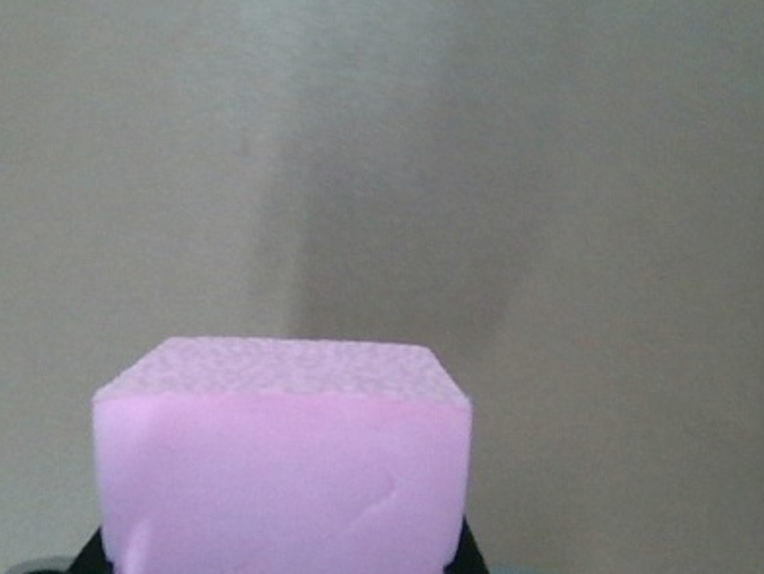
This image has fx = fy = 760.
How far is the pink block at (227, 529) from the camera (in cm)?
11.9
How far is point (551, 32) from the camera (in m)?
0.252
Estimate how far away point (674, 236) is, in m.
0.251
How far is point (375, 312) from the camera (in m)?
0.251
